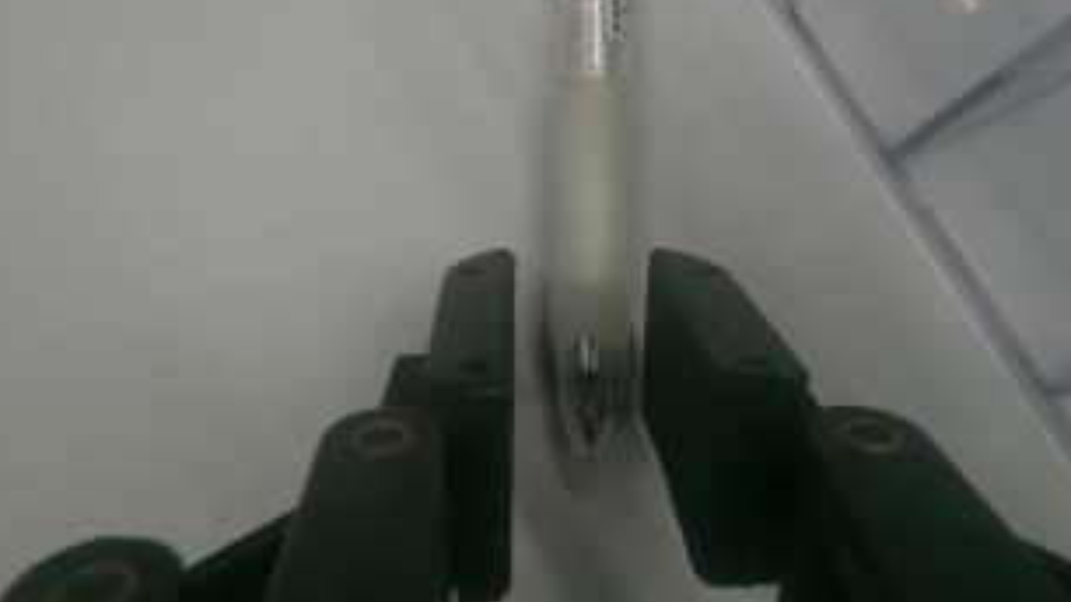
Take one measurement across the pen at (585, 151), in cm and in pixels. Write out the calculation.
Physical span ≈ 1.2 cm
Opposite edges: (551, 152), (632, 151)
Apparent span = sqrt((632 - 551)^2 + (152 - 151)^2) = 81 px
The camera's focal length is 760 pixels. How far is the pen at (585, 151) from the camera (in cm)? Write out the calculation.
Distance from the camera = focal length * physical span / apparent span = 760 * 1.2 / 81 = 11.3 cm
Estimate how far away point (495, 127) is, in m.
0.122
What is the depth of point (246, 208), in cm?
11.8
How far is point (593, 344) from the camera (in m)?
0.107
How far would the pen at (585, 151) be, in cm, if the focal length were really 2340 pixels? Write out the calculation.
Distance from the camera = focal length * physical span / apparent span = 2340 * 1.2 / 81 = 34.7 cm
